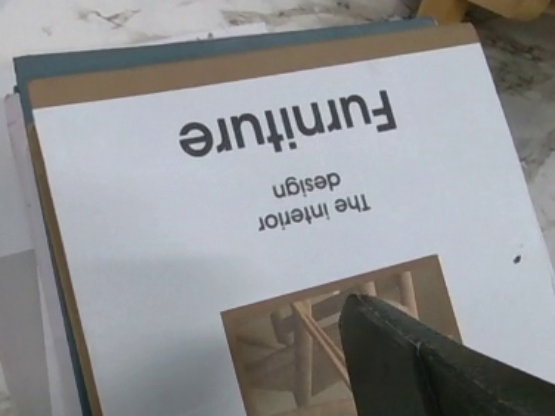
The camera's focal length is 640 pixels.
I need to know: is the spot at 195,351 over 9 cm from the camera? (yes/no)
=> yes
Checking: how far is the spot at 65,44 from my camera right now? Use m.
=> 0.343 m
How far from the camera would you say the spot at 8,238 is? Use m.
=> 0.264 m
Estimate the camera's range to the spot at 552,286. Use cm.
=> 22.7 cm
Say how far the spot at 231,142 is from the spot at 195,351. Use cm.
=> 6.2 cm
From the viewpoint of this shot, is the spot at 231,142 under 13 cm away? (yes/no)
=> no
